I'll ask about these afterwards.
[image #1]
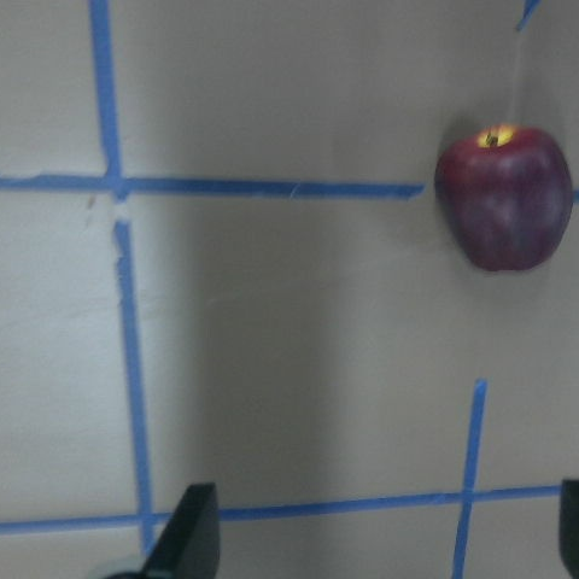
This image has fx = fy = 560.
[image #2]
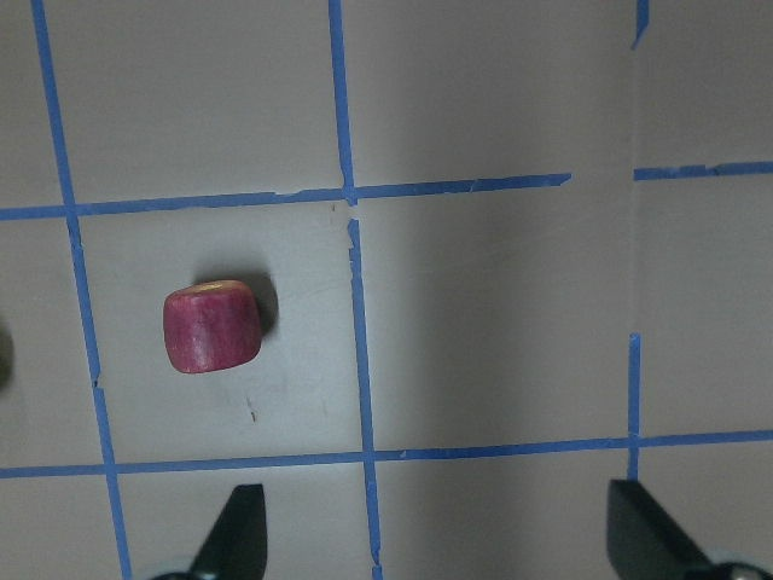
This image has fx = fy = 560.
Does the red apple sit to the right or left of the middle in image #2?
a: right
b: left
b
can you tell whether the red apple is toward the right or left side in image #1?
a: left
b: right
b
